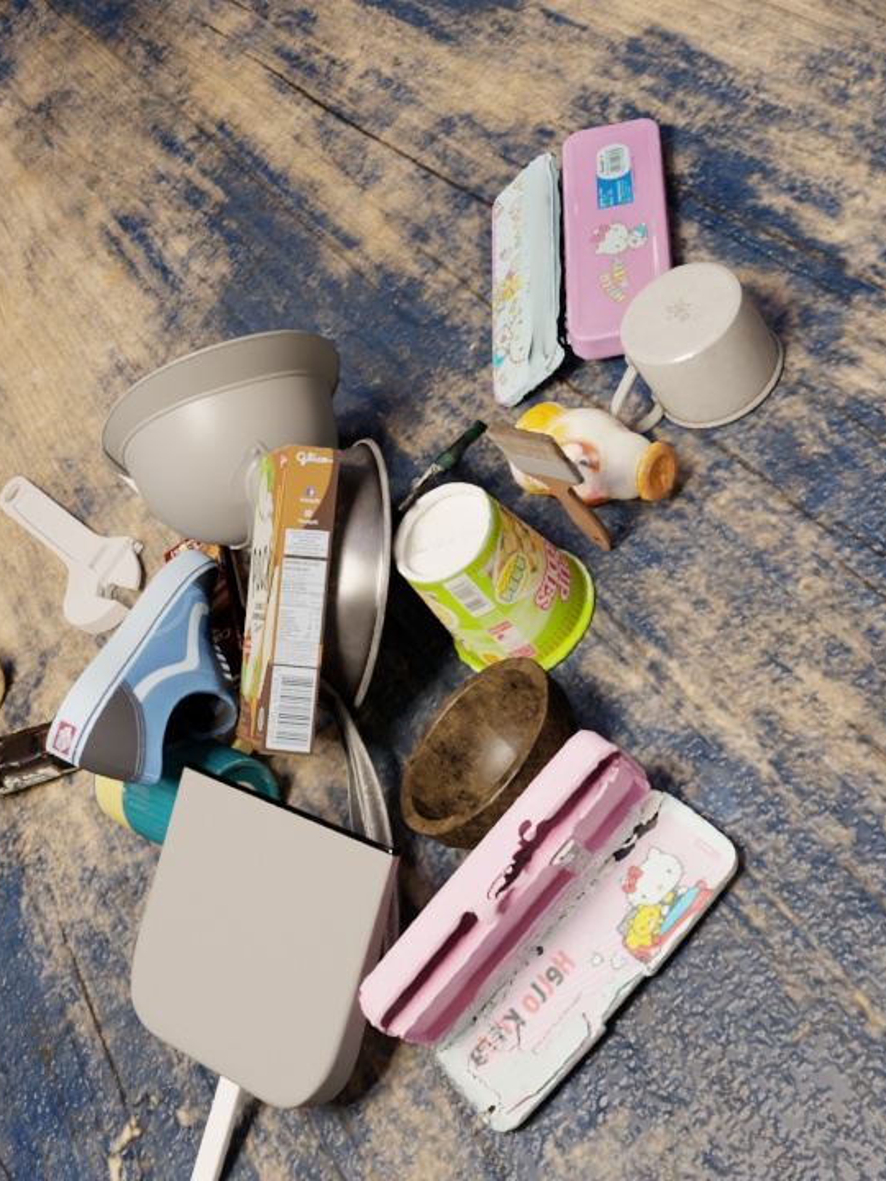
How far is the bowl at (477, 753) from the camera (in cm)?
88.4
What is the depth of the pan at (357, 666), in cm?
96.0
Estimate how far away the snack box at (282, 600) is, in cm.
95.2
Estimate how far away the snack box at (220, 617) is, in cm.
114.3
